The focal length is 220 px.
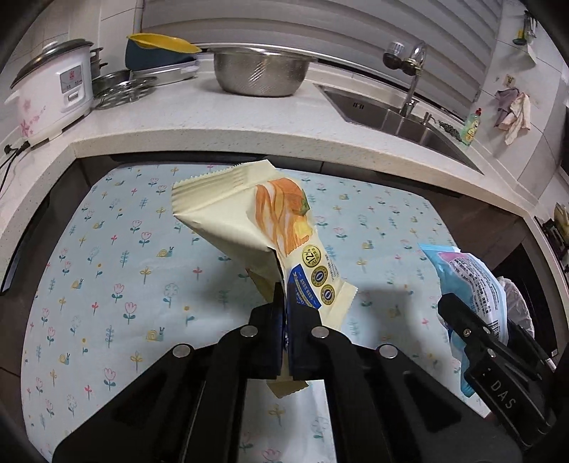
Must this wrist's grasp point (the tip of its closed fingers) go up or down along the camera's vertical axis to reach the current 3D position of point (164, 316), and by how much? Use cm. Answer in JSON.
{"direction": "down", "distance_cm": 4.9}

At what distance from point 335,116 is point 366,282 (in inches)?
14.25

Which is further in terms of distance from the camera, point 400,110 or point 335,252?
point 400,110

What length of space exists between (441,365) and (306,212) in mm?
245

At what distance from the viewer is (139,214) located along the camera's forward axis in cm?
26.0

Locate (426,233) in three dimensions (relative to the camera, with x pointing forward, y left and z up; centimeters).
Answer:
(32.4, -24.6, -0.4)

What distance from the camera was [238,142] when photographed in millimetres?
317

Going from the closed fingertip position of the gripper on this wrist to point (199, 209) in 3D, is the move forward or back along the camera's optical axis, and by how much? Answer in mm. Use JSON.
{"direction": "back", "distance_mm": 36}

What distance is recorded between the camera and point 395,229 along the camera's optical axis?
313 mm

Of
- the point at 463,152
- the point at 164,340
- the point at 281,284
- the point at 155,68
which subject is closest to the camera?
the point at 281,284

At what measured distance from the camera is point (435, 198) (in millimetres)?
450

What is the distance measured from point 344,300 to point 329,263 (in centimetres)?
3.6

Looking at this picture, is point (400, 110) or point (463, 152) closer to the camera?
point (463, 152)

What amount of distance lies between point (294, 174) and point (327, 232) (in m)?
0.13

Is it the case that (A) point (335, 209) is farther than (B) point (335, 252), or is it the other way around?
(A) point (335, 209)

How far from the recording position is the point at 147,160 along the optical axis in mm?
326

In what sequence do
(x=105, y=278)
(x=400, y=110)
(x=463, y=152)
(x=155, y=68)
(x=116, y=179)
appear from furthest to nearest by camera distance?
(x=400, y=110) → (x=463, y=152) → (x=155, y=68) → (x=116, y=179) → (x=105, y=278)

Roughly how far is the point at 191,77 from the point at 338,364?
0.81 metres

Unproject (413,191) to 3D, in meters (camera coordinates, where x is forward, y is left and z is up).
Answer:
(0.412, -0.277, 0.087)

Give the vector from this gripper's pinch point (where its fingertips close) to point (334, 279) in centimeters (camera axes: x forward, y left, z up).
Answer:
(3.7, -3.9, -0.3)

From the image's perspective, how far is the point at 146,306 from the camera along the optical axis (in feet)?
0.60

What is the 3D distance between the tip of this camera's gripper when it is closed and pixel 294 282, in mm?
10

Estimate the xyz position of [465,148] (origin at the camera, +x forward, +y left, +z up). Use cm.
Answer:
(68.9, -81.8, 37.6)

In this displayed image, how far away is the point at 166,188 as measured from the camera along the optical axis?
301 millimetres

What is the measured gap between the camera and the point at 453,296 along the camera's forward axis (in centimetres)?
11.3

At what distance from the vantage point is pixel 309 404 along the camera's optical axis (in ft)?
0.48

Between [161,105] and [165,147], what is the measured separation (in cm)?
15.9
